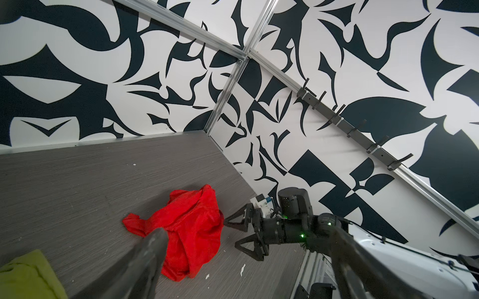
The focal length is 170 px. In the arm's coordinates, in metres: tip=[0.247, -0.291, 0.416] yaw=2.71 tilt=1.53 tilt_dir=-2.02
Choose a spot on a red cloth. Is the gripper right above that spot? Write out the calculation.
Red cloth: pixel (191, 225)
Where the gripper would land: below the image
Error right in the image ≈ 0.032 m
Error up in the image ≈ 0.225 m
Image right, in the arm's axes = (cos(yaw), sin(yaw)) = (cos(2.71), sin(2.71)) = (-0.908, 0.418)
Image up, in the arm's axes = (-sin(yaw), cos(yaw)) = (-0.418, -0.908)
Move = error right × image right + error up × image up = 0.032 × (-0.908, 0.418) + 0.225 × (-0.418, -0.908) = (-0.123, -0.191) m
New position = tip + move = (0.247, -0.291) + (-0.123, -0.191) = (0.124, -0.482) m
Length of the move = √((-0.123)² + (-0.191)²) = 0.227 m
Lined up (within 0.02 m)? 0.227 ≥ 0.02, so no
